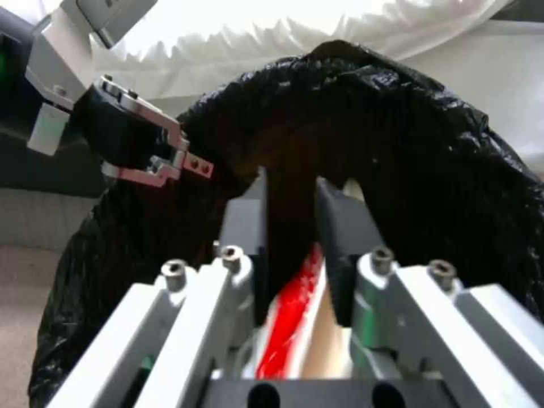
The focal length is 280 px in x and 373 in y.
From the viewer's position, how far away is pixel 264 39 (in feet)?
1.515

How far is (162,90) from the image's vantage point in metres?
0.503

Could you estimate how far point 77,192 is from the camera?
2.126 feet

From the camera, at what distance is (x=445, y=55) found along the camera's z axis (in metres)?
0.482

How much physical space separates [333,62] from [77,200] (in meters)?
0.698

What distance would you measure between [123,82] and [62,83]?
38.3 cm

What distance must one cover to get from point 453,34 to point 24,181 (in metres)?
0.939

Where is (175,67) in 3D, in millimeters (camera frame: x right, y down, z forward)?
(-171, -183, 486)

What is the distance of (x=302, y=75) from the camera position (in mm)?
200

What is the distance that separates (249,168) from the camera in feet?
0.783

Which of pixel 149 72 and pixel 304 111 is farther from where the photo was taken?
pixel 149 72

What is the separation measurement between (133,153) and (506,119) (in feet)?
2.014

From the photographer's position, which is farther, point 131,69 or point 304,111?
point 131,69

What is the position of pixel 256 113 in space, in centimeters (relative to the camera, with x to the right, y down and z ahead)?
(-1.2, -5.4, 21.7)

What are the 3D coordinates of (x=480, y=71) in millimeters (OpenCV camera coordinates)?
(375, -180, 489)

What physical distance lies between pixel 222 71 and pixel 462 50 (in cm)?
42.3

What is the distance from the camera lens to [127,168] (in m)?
0.199

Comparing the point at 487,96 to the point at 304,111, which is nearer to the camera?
the point at 304,111

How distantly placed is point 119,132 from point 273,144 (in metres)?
0.113

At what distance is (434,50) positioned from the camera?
479mm

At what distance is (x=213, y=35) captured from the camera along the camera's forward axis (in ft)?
1.522
